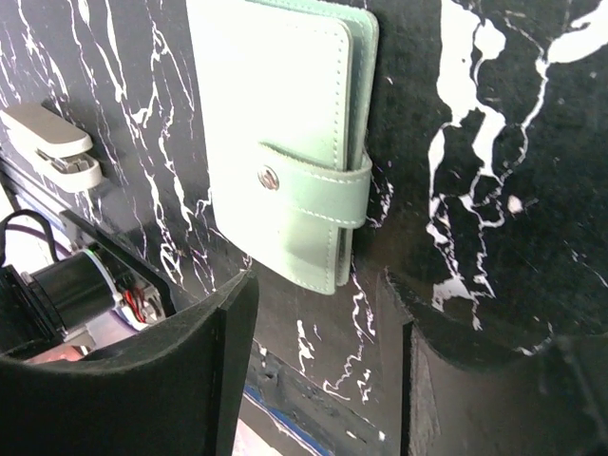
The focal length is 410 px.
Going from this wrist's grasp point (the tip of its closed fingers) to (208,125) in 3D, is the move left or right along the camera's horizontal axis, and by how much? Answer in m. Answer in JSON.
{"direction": "left", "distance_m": 0.043}

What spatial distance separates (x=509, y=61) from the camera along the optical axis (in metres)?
0.096

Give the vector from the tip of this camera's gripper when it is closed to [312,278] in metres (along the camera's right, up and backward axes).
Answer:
(-0.001, -0.001, -0.017)

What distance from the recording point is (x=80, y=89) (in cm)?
28.7

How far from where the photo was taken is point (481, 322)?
0.441 ft

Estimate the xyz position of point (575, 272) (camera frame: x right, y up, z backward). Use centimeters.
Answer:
(7.4, -1.2, -10.5)

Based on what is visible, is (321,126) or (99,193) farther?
(99,193)

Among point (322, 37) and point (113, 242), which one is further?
point (113, 242)

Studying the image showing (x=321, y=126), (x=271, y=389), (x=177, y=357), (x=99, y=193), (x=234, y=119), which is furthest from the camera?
(x=99, y=193)

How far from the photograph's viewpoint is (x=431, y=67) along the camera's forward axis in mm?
110

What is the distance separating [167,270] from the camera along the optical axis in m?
0.319

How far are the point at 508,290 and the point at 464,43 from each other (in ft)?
0.239

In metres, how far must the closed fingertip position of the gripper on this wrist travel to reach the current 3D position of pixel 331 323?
0.056

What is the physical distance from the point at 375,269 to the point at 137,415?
0.112 metres

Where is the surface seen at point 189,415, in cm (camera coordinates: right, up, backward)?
(-2.2, -3.7, -8.1)

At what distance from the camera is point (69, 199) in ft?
1.388

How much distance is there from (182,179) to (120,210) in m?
0.121

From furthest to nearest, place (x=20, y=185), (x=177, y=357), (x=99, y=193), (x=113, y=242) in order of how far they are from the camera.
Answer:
(x=20, y=185), (x=113, y=242), (x=99, y=193), (x=177, y=357)

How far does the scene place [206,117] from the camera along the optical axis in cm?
17.1

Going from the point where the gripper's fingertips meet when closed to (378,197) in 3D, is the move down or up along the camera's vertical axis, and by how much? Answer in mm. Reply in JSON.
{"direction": "up", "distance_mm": 30}

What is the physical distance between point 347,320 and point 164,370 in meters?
0.125

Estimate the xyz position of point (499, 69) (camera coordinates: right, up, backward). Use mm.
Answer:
(48, 39, -98)

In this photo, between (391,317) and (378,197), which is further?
(378,197)

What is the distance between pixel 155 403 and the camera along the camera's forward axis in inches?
2.63

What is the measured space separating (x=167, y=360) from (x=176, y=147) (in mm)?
174

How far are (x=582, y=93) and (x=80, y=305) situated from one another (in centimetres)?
39.7

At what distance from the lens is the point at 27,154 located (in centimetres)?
34.4
